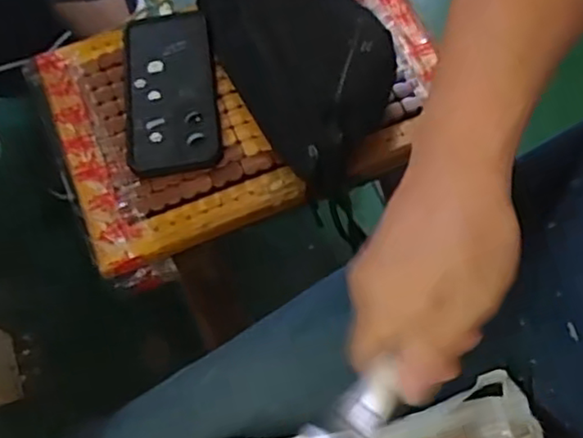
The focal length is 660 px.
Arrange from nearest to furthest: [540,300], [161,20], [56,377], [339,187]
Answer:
[540,300]
[339,187]
[161,20]
[56,377]

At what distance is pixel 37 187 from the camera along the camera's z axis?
1.094m

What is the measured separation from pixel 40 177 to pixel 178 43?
0.549 m

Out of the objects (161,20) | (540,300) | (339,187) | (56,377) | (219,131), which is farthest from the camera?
(56,377)

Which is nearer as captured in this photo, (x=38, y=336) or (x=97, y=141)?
(x=97, y=141)

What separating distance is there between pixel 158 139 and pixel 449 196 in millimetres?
352

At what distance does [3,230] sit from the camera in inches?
42.83

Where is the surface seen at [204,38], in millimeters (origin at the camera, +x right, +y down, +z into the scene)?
(-78, -165, 638)

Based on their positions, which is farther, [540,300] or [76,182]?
[76,182]

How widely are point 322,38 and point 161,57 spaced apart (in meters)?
0.156

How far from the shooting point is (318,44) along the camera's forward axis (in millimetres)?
558

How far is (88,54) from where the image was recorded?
0.661 meters

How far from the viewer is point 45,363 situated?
0.996 m

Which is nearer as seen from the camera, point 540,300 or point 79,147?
point 540,300

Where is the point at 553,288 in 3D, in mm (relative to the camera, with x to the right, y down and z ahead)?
(133, 35, 320)

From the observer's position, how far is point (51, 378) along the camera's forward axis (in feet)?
3.218

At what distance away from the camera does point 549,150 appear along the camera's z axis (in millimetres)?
405

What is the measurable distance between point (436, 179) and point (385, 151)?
0.906ft

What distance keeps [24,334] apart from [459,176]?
0.899 metres

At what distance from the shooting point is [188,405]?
41.9 cm

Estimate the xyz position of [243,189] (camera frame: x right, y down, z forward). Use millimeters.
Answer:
(-39, -24, 574)

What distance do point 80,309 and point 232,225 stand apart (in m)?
0.585

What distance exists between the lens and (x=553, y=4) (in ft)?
1.008
